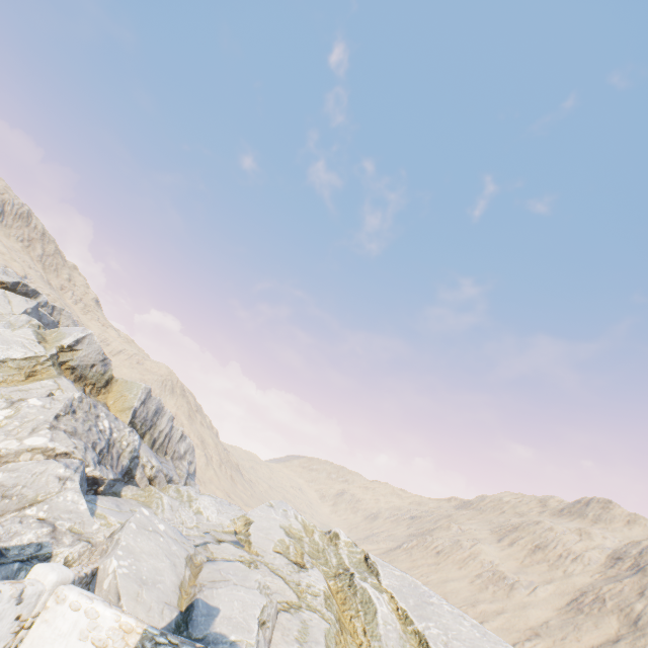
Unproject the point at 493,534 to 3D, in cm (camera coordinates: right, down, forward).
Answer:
(4086, 5062, 7806)

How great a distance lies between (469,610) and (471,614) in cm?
99

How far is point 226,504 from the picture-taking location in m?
21.1

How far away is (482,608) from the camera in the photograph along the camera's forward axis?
4497 centimetres

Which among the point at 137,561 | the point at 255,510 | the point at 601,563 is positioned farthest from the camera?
the point at 601,563

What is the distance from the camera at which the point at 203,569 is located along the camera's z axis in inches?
437

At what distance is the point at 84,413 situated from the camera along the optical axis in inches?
720

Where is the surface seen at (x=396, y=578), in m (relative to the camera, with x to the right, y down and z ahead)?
(3.12, 10.97, 13.95)

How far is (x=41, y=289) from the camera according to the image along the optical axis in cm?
6228

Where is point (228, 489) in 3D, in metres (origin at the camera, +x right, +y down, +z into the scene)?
(-17.92, 31.01, 60.69)

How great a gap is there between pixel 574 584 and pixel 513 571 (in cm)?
924

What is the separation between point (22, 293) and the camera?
33250 millimetres

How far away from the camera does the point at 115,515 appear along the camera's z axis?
47.9 ft

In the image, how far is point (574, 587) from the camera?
49094 mm

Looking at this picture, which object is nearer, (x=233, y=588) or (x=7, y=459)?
(x=233, y=588)

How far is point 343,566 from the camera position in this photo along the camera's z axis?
599 inches

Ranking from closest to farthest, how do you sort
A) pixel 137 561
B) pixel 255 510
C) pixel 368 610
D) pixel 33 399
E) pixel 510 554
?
pixel 137 561 < pixel 368 610 < pixel 33 399 < pixel 255 510 < pixel 510 554

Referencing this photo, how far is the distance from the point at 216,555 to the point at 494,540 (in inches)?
3278

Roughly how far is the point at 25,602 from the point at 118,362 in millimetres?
77761

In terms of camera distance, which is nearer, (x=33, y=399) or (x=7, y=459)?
(x=7, y=459)

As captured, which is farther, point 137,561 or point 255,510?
point 255,510

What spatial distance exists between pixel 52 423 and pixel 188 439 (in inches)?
828

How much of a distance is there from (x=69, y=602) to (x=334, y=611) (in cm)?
874
